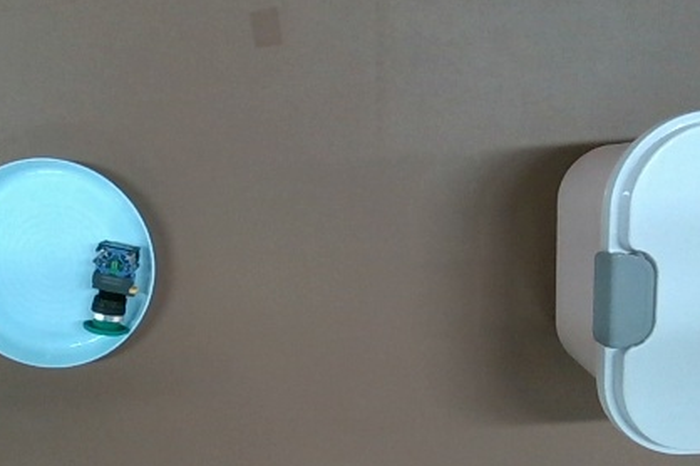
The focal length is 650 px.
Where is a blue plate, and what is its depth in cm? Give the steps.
Pixel: (24, 232)
Edges: (47, 160), (47, 366)
Span in the image = 366 − 160 = 206 px
True span ≈ 18.4 cm
Depth = focal length × true span / span in the image = 650 × 18.4 / 206 = 58.1 cm
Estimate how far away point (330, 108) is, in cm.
55.8
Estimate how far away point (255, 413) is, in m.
0.612
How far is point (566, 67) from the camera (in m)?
0.551
